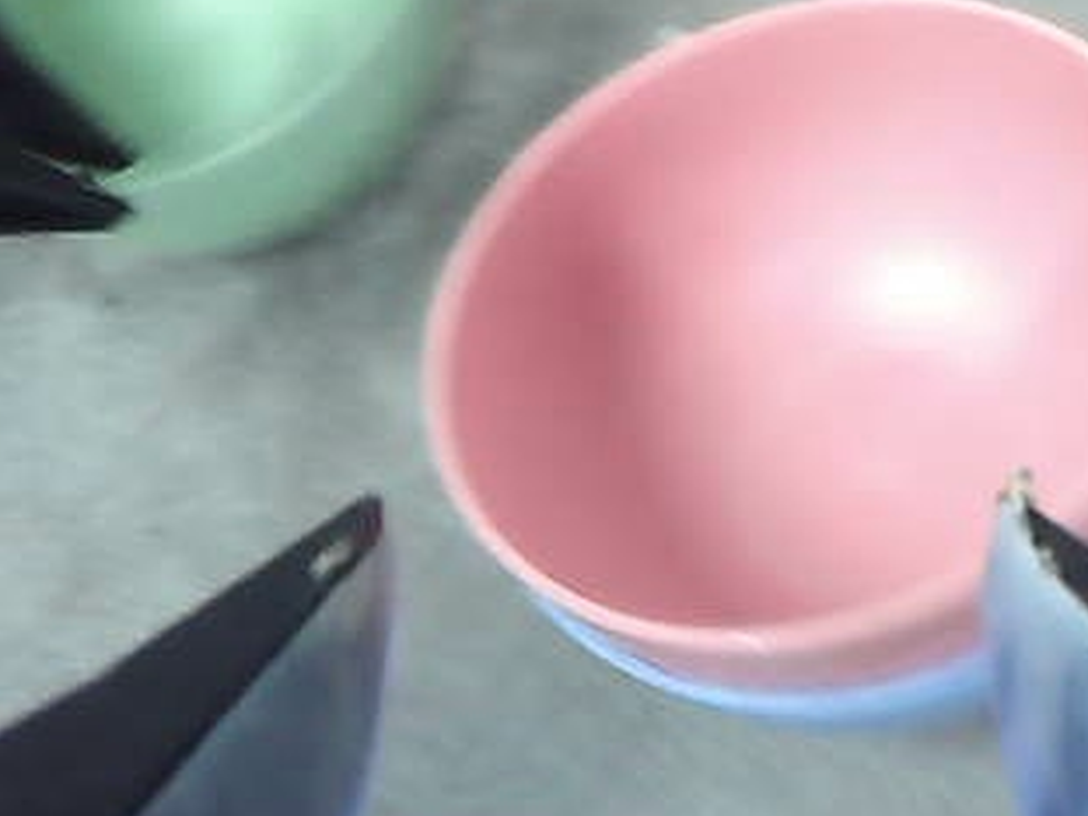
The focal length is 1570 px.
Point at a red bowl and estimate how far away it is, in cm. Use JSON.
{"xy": [841, 309], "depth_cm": 37.0}
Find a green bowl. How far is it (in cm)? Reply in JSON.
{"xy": [229, 12], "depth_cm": 51.2}
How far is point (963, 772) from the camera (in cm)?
32.3
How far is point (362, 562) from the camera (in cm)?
11.4
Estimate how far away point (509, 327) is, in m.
0.330
